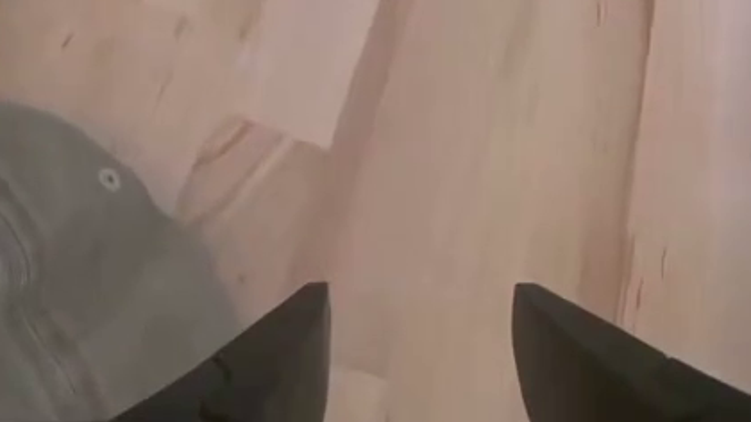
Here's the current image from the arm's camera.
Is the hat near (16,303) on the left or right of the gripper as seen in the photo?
Confirmed: left.
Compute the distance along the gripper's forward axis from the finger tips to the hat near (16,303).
That'd be 1.2 in.
